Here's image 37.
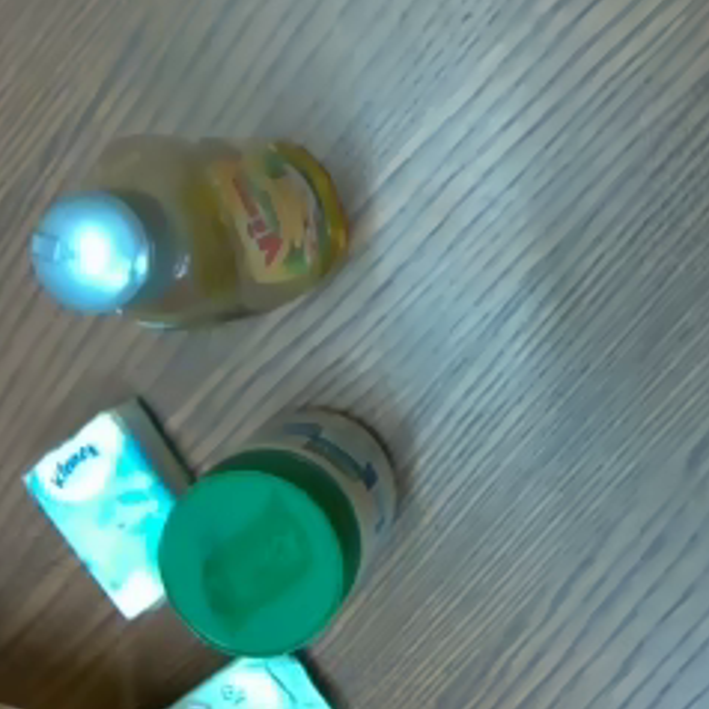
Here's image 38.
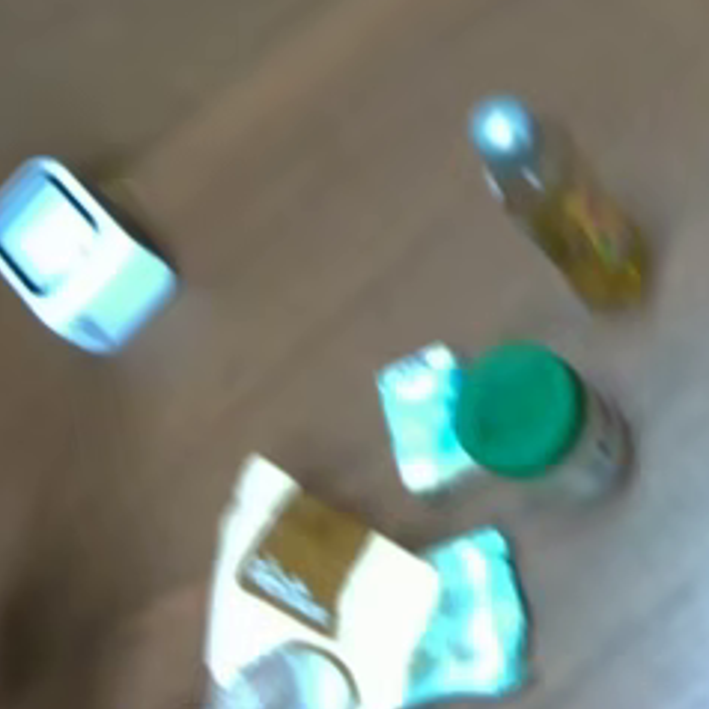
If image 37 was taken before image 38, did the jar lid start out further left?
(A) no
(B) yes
B
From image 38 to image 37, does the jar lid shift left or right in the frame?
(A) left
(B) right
A
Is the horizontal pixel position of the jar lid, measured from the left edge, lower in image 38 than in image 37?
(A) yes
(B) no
B
